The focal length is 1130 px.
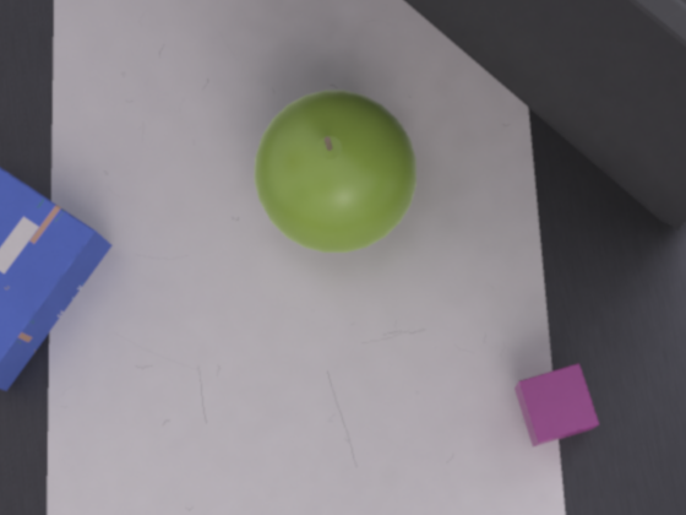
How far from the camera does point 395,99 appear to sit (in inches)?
21.20

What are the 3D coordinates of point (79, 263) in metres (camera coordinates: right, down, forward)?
(-0.117, 0.002, 0.509)

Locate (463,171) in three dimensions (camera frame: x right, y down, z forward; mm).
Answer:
(57, -41, 528)

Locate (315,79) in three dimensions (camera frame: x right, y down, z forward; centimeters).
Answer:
(-1.3, -8.6, 54.4)

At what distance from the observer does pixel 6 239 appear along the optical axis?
0.506 meters

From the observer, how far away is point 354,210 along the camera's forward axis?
0.468 meters

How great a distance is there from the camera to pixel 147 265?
0.528m

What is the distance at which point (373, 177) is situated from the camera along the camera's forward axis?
0.467 meters

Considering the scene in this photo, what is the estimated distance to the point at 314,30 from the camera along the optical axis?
0.550m

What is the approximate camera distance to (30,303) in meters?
0.499

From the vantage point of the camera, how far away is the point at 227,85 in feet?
1.793

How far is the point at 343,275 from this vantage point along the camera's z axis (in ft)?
1.707
